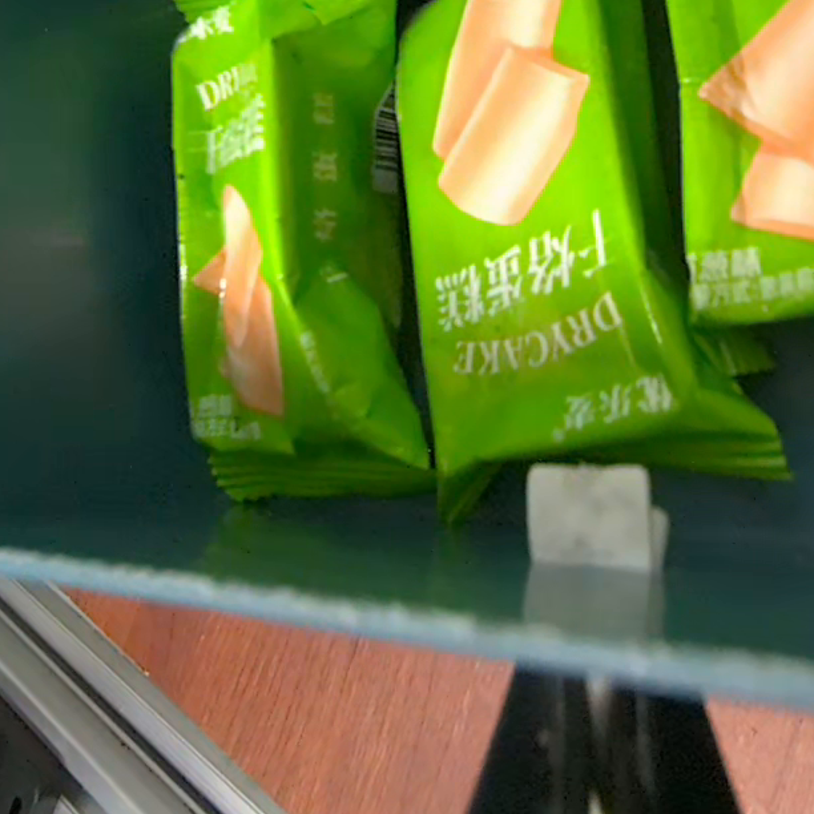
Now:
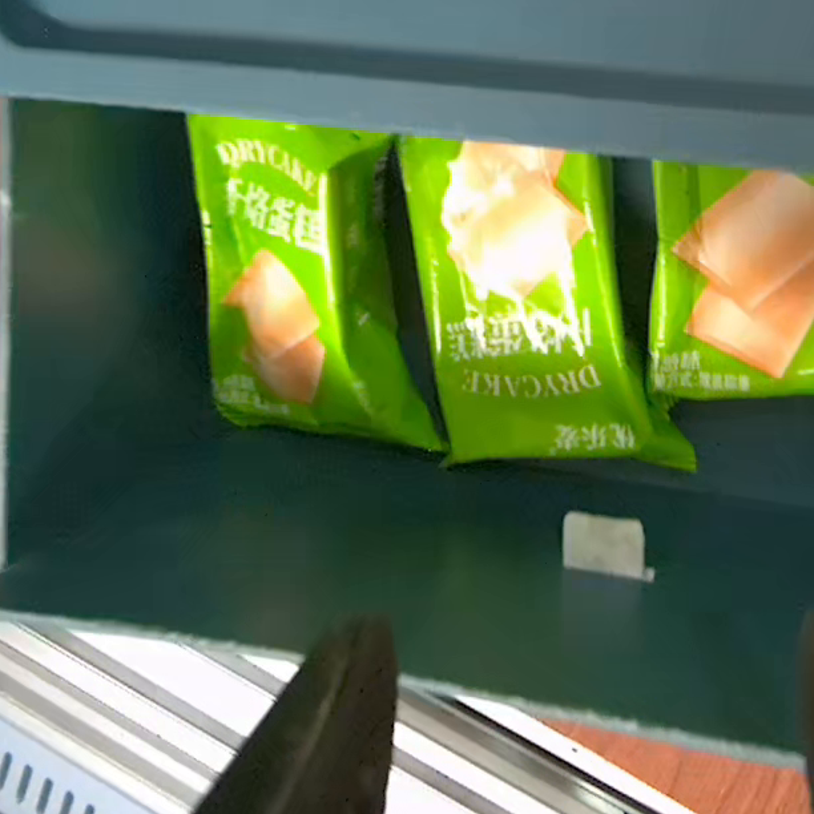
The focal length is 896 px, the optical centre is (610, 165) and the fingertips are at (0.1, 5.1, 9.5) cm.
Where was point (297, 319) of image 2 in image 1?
[246, 260]
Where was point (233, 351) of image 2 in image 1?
[211, 361]
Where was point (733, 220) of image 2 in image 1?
[786, 48]
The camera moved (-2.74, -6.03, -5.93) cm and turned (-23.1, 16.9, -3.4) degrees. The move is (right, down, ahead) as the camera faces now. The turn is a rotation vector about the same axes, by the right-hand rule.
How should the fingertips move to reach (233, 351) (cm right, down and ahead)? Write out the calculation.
Same point in image 1: (211, 361)
Lens distortion: small
Corrected for the turn = (211, 361) rotated by (23.1, -16.9, 3.4) degrees = (-170, -44)
Disparity in x = -170 - 233 = -403 px
Pixels from centre = -170 - 610 = -780 px
Depth = (focal length * move right - pixels from centre * move ahead) / disparity = (896 * (-2.74) - (-780) * (-5.93)) / (-403) = (-2455.04 - 4625.4) / (-403) = -7080.44 / (-403) = 17.6 cm
Right of the camera: about -7.4 cm
Down from the camera: about 3.4 cm
Offset = (right, down, depth) - fingertips = (-7.4, 3.4, 17.6) - (0.1, 5.1, 9.5) = (-7.5, -1.7, 8.1) cm
Between the fingers? no
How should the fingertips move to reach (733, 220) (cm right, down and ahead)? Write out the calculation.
Same point in image 1: (786, 48)
Lens distortion: small
Corrected for the turn = (786, 48) rotated by (23.1, -16.9, 3.4) degrees = (541, -356)
Disparity in y = -356 - 220 = -576 px
Pixels from centre = -356 - 165 = -521 px
Depth = (focal length * move down - pixels from centre * move ahead) / disparity = (896 * (-6.03) - (-521) * (-5.93)) / (-576) = (-5402.88 - 3089.53) / (-576) = -8492.41 / (-576) = 14.7 cm
Right of the camera = (x - centre x) * depth / focal length = (733 - 610) * 14.7 / 896 = 2.0 cm
Down from the camera = (y - centre y) * depth / focal length = (220 - 165) * 14.7 / 896 = 0.9 cm
Offset = (right, down, depth) - fingertips = (2.0, 0.9, 14.7) - (0.1, 5.1, 9.5) = (1.9, -4.2, 5.2) cm
Between the fingers? no
